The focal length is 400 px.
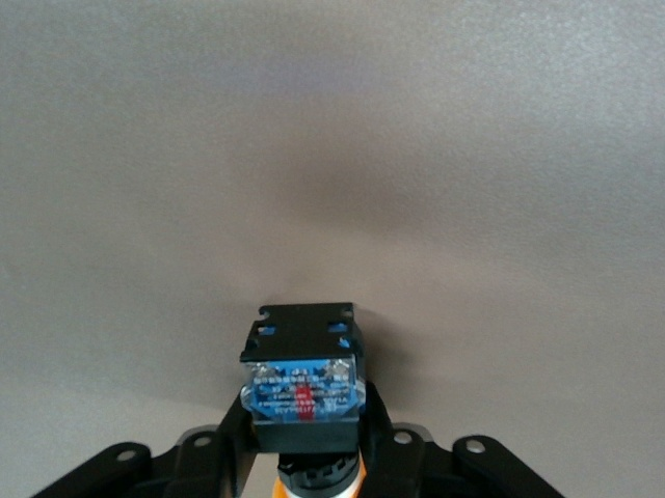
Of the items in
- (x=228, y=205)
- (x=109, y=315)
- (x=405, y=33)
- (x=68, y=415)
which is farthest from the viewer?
(x=68, y=415)

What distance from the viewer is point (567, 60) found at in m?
0.100

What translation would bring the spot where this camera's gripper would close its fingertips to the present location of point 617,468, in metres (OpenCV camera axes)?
(0.127, 0.027, 0.001)

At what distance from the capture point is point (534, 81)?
0.336ft

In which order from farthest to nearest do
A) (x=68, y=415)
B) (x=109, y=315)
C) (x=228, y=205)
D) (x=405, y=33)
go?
(x=68, y=415) → (x=109, y=315) → (x=228, y=205) → (x=405, y=33)

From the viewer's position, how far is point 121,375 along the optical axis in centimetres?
15.4

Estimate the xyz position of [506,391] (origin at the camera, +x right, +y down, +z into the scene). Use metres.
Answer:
(0.064, 0.052, 0.149)

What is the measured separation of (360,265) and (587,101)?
76mm

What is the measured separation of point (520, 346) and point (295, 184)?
0.312ft

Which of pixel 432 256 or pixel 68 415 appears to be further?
pixel 68 415

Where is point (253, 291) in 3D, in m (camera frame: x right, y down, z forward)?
(-0.028, 0.013, 0.134)

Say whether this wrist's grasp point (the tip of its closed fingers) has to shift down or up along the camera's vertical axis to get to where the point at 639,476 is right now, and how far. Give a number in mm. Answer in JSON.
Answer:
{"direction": "down", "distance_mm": 31}

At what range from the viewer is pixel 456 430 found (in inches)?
6.28

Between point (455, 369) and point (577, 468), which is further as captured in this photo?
point (577, 468)

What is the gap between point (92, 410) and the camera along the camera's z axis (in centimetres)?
16.3

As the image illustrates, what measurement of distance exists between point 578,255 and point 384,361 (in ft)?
0.237

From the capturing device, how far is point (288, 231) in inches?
4.89

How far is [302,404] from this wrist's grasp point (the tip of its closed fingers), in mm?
44

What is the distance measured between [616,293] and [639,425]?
6.5 centimetres

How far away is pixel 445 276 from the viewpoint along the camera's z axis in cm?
12.9

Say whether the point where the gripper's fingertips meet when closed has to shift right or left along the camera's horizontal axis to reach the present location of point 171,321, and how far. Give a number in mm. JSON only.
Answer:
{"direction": "left", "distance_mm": 47}

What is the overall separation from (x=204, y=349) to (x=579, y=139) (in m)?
0.137

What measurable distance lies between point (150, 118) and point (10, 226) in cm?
6.2

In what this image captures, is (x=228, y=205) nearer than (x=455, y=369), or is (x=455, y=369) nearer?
(x=228, y=205)

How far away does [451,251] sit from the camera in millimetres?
125

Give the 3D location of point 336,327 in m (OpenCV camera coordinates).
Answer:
(0.000, 0.024, 0.130)

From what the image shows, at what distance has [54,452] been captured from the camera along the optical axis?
0.577 ft
